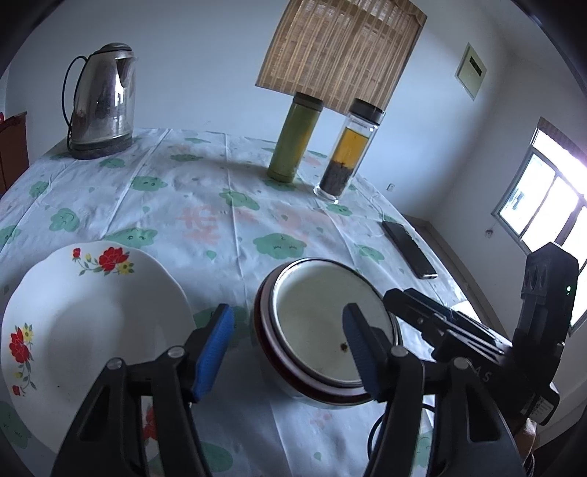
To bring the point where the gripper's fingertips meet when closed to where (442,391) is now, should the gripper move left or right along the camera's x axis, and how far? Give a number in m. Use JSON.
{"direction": "right", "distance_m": 0.056}

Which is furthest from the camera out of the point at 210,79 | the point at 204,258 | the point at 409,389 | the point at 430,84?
the point at 430,84

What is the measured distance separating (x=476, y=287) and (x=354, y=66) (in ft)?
9.600

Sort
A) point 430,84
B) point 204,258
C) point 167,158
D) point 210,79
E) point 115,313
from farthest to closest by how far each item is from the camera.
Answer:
point 430,84 > point 210,79 > point 167,158 > point 204,258 > point 115,313

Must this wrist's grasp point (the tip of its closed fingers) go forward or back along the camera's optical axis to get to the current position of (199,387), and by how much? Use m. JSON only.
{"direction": "back", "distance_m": 0.067}

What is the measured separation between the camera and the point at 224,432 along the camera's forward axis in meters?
0.118

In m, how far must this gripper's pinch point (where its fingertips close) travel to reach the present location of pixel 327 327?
0.048

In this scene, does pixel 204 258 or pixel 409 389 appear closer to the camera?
pixel 409 389

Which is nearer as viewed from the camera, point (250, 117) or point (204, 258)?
point (204, 258)

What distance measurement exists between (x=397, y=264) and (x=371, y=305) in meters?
0.228

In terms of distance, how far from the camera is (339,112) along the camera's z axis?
1.606 m

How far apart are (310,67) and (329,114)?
0.446 meters

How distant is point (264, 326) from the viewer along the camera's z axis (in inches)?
4.96

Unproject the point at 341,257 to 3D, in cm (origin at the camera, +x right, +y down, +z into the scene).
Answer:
(7.8, 1.0, 31.9)

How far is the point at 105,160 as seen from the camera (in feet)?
0.988

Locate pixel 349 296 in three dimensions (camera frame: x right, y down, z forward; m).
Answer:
(0.052, 0.038, 0.178)

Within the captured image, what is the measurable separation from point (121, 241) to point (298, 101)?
0.361 m

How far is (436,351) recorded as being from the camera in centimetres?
9.9

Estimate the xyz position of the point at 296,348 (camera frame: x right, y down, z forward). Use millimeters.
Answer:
(6, 63, 134)

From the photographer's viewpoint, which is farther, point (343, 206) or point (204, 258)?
point (343, 206)

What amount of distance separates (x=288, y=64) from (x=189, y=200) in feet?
5.327

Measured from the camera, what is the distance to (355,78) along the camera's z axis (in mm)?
1396

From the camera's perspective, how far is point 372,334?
86mm

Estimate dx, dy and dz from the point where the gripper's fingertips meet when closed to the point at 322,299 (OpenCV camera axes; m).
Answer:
(0.028, 0.003, 0.039)

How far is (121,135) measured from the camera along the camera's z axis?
0.330 meters

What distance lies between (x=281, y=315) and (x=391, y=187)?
8.544ft

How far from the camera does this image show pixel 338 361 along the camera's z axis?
0.137 metres
